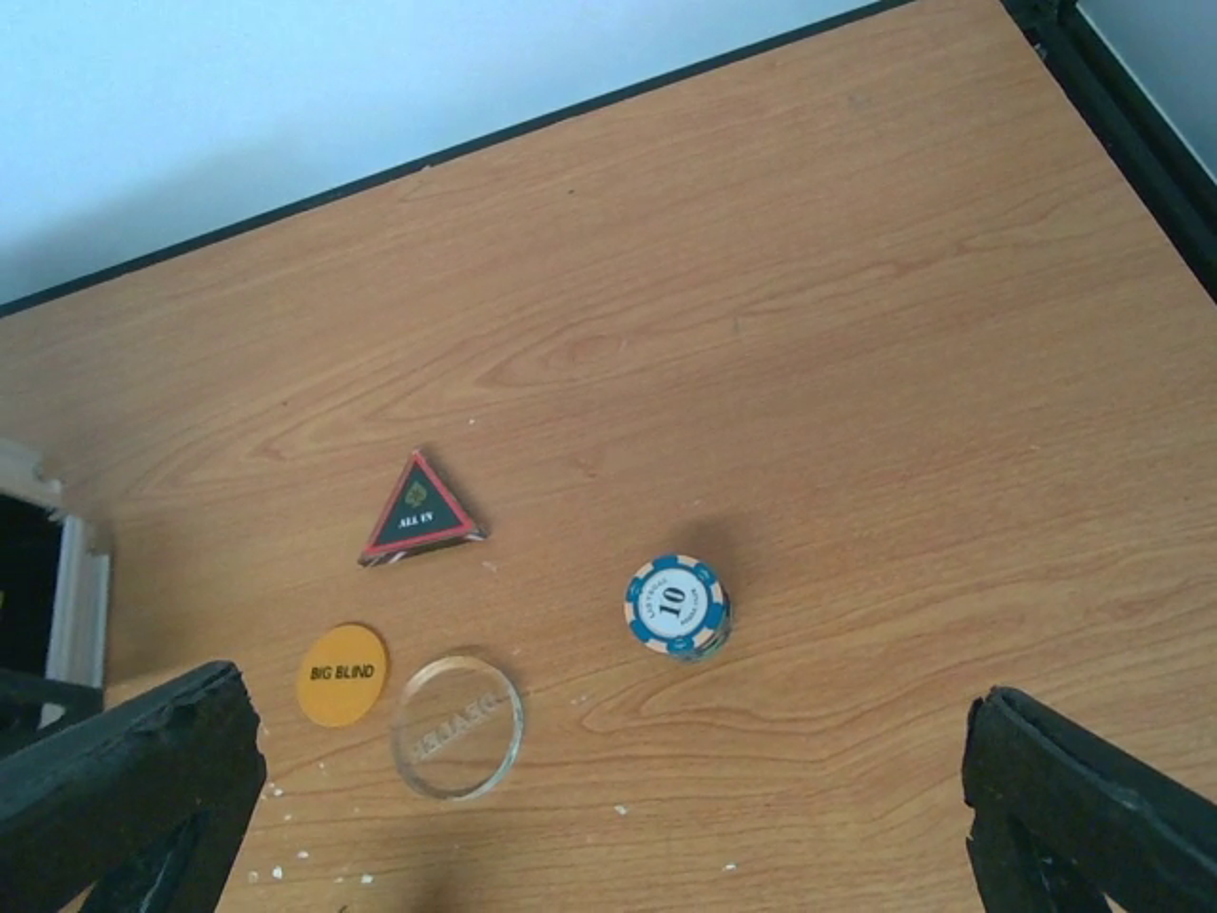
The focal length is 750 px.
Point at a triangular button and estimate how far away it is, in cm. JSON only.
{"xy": [424, 518], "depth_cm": 38.1}
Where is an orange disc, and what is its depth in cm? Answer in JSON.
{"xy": [345, 670], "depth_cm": 36.3}
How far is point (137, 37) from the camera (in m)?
0.444
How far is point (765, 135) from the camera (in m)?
0.448
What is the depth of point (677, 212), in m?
0.440
